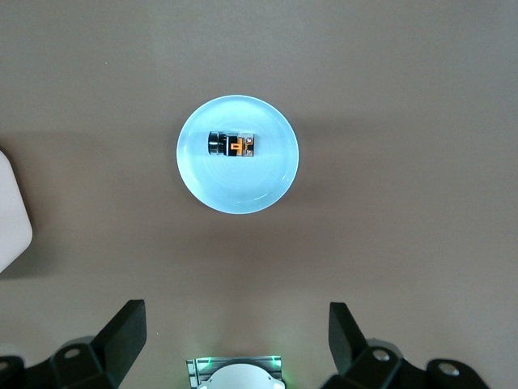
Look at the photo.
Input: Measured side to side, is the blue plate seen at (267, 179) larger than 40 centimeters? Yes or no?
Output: no
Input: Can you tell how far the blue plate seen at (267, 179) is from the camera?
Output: approx. 504 millimeters
